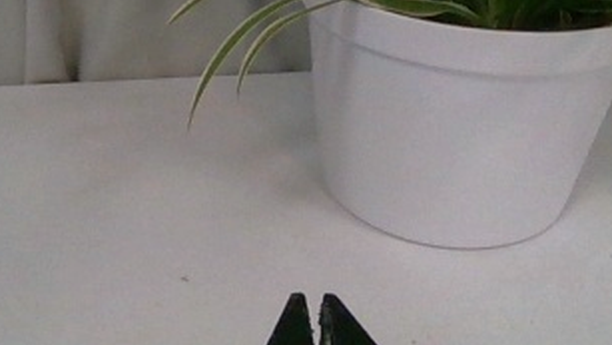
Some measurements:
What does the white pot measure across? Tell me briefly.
Just about 138 mm.
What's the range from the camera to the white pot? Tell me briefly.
Depth: 367 mm.
